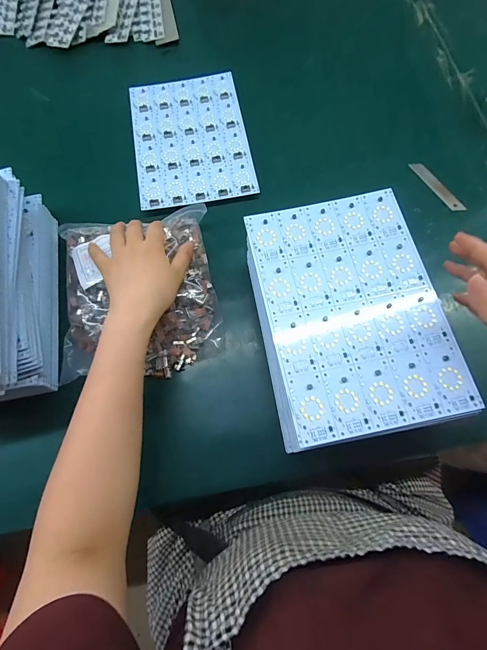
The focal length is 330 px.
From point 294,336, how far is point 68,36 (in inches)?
25.51

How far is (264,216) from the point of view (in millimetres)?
355

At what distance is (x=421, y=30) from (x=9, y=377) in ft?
2.635

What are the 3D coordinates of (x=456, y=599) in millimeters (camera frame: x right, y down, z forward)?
(112, 145, 172)

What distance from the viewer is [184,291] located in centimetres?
38.4

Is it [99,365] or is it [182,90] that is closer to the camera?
[99,365]

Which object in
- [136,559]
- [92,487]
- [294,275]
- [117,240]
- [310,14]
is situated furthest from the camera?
[310,14]

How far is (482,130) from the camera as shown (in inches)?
19.10

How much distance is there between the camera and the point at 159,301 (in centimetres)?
33.8

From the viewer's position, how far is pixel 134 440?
31.1 cm

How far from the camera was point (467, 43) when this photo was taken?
548 mm

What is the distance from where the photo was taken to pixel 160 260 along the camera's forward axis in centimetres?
35.9

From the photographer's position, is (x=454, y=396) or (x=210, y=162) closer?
(x=454, y=396)

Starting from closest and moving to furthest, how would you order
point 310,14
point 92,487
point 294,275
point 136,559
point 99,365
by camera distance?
point 92,487
point 99,365
point 294,275
point 136,559
point 310,14

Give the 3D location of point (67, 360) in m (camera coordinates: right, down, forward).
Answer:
(-0.209, 0.042, 0.389)

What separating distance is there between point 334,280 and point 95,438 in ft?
0.872

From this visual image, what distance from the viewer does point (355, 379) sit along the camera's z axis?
11.71 inches

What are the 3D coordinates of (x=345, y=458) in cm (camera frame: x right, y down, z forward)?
(13.8, 18.1, 44.5)

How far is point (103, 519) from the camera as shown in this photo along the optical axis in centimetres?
27.1

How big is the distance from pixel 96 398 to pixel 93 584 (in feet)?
0.459

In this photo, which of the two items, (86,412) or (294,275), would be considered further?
(294,275)

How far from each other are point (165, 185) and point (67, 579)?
0.441 meters

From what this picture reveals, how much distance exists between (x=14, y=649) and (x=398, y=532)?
235mm
